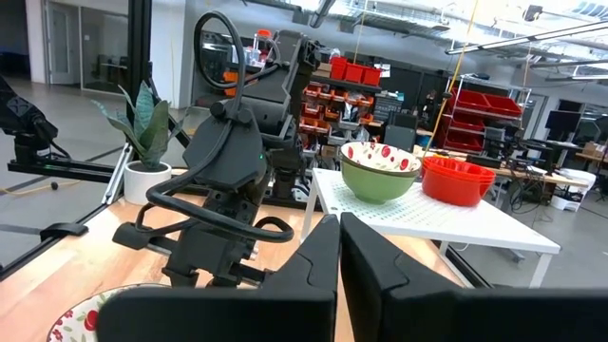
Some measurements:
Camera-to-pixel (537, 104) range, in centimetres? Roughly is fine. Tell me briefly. Seen from the camera, pixel (537, 104) lies at a depth of 515 centimetres.
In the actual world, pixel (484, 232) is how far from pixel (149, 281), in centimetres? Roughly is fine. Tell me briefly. Between pixel (484, 232) and pixel (149, 281), the distance is 58 centimetres.
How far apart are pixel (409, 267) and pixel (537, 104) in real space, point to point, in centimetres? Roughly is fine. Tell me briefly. The distance from pixel (409, 267) to pixel (537, 104) is 654 centimetres.
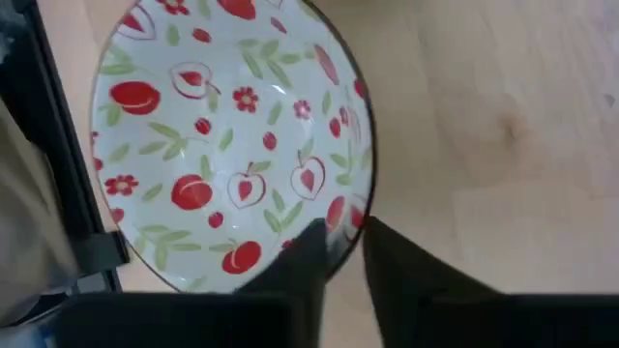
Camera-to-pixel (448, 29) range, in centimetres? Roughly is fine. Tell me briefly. Seen from the camera, pixel (448, 29) lies at a depth of 13 centimetres.
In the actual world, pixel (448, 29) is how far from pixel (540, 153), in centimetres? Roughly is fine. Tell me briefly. Between pixel (448, 29) and pixel (540, 153), the distance is 6 centimetres.
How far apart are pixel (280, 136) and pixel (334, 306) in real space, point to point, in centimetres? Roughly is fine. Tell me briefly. The distance from pixel (280, 136) to pixel (334, 306) is 10 centimetres.
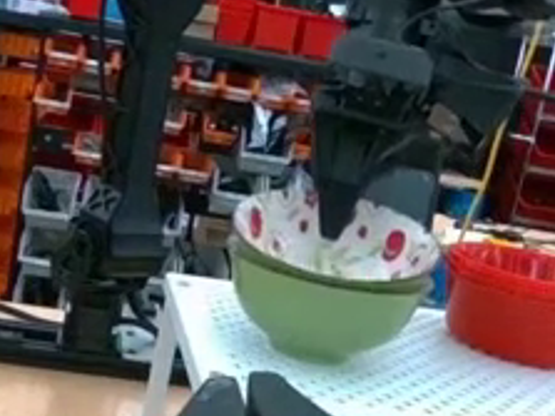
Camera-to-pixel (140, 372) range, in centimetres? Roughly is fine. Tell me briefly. Seen from the camera, pixel (140, 372) lies at a depth of 79 centimetres.
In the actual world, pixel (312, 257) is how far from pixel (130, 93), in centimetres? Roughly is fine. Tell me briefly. Between pixel (312, 257) and pixel (130, 93), the distance is 28 centimetres.
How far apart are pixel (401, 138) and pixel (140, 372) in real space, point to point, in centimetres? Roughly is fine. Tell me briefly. The distance from pixel (401, 138) to pixel (140, 372) is 41 centimetres.
